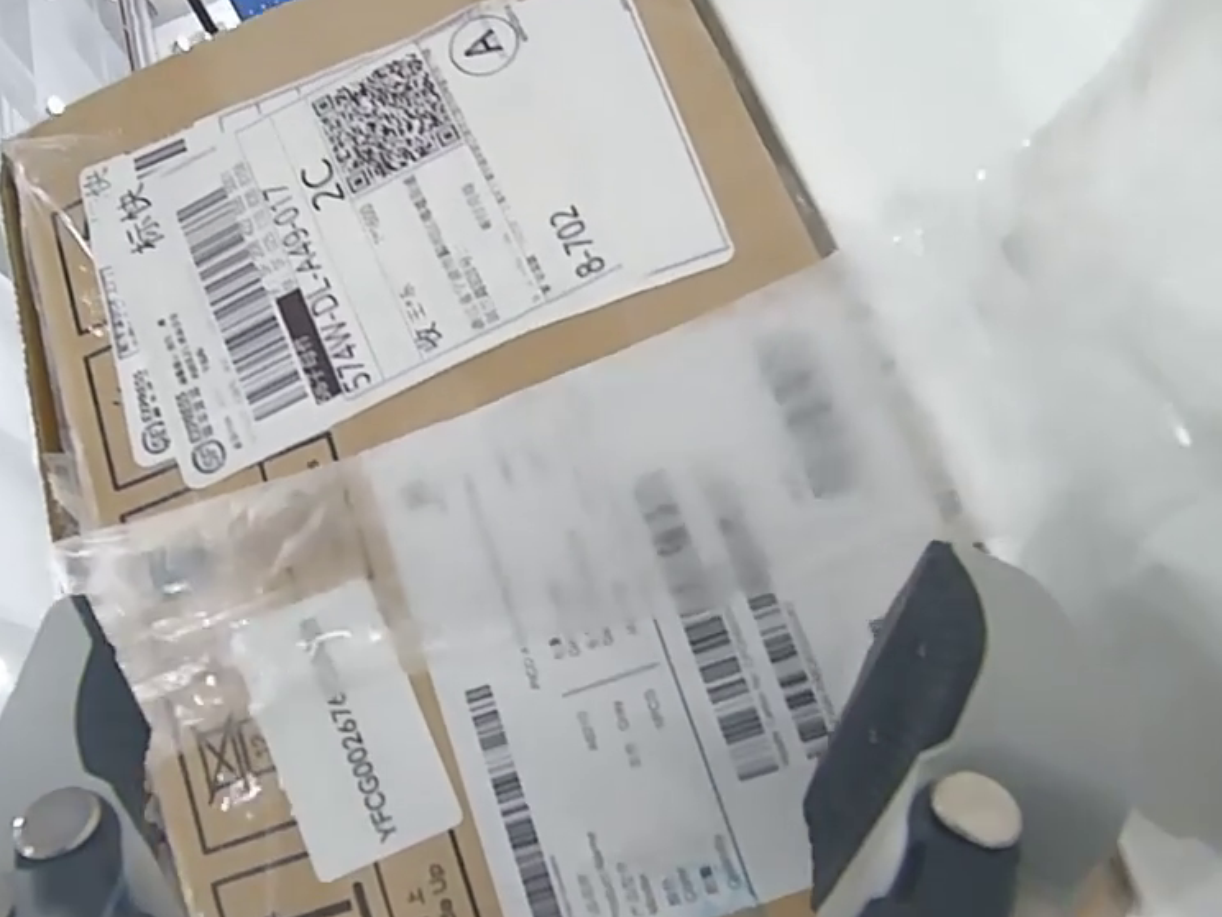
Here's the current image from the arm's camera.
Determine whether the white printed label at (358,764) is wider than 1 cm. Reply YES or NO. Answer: YES
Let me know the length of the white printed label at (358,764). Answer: 4.8 cm
